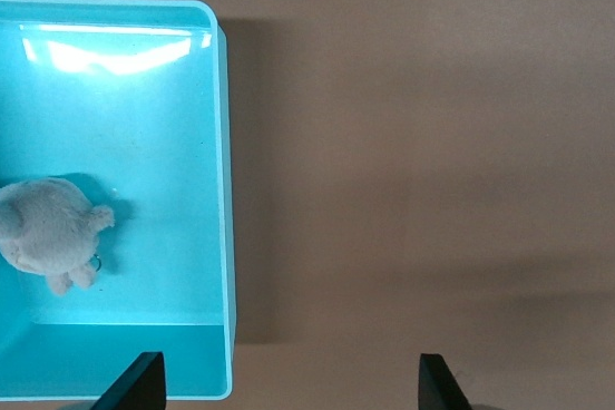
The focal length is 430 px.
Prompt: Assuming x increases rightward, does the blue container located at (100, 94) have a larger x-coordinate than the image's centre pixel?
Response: No

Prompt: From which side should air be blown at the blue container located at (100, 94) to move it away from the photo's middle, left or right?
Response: Right

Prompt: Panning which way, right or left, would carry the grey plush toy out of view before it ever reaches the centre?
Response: Right

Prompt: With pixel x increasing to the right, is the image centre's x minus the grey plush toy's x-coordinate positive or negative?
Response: Positive

